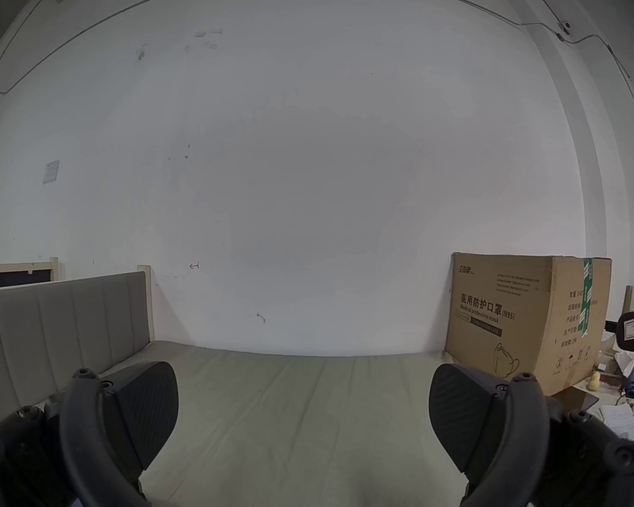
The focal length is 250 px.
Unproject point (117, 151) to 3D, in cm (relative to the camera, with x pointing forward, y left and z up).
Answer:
(103.2, 114.6, 58.9)

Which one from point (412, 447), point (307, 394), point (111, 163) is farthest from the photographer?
point (111, 163)

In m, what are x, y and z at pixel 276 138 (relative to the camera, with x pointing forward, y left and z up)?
(1.077, 0.186, 0.547)

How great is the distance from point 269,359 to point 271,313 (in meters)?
0.209

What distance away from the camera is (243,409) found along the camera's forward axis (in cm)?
61.4

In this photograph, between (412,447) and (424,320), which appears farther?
(424,320)

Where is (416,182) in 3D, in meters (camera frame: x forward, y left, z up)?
(1.103, -0.482, 0.340)

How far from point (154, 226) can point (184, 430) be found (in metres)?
0.963

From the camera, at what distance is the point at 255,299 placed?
108.5cm

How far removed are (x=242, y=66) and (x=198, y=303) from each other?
1285 millimetres

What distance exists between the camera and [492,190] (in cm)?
111.2

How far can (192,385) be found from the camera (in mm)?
700

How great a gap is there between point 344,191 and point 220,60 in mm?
1065

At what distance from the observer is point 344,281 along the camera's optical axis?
1.099 meters

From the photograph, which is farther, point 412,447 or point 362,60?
point 362,60

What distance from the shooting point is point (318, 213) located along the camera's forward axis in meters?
1.091

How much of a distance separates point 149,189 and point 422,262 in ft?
4.653

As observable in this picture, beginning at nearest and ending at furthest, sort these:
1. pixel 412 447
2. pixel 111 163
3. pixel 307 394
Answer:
pixel 412 447 < pixel 307 394 < pixel 111 163

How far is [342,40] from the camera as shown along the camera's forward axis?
3.553 feet

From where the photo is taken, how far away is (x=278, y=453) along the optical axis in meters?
0.451

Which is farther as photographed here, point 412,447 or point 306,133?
point 306,133

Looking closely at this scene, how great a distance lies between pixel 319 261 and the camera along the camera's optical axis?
3.590 feet

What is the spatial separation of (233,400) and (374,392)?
0.468m
